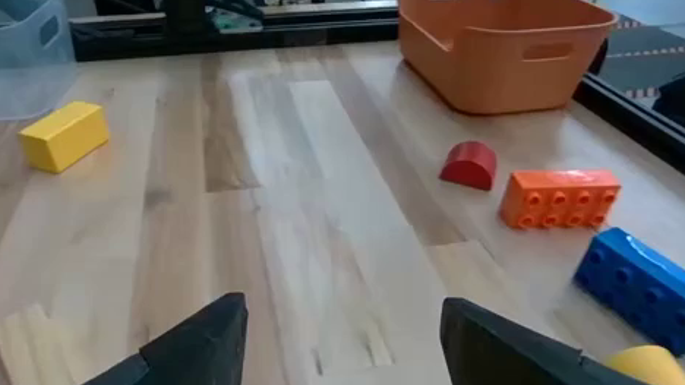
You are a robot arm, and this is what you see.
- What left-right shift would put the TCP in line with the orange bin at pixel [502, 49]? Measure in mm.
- 149 mm to the right
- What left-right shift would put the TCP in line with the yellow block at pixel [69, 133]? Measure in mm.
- 188 mm to the left
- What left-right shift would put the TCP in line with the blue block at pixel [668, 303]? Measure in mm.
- 166 mm to the right
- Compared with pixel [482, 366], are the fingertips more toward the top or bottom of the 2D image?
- top
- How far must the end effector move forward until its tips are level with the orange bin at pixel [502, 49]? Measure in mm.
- roughly 312 mm
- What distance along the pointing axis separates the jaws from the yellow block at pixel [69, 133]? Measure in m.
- roughly 0.269 m
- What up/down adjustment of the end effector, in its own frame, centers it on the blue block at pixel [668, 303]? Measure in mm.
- 56 mm down
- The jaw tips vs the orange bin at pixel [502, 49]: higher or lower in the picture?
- lower
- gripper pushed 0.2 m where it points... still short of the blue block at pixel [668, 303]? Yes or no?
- no
